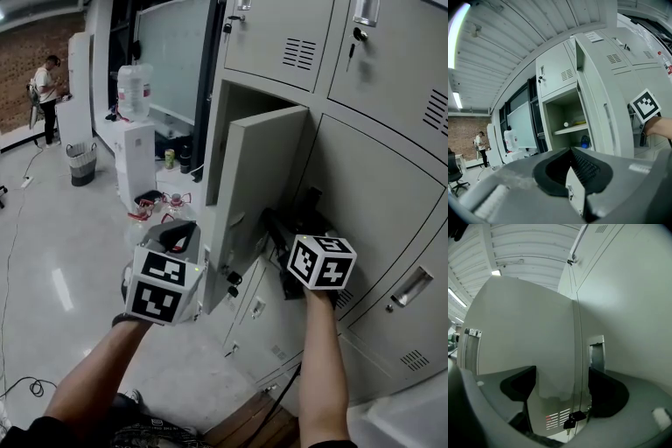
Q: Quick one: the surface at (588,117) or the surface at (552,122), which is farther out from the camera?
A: the surface at (552,122)
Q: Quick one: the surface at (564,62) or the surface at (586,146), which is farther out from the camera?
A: the surface at (586,146)
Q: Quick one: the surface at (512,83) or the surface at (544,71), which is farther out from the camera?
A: the surface at (512,83)
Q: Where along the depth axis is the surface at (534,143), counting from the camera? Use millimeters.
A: 1536 mm
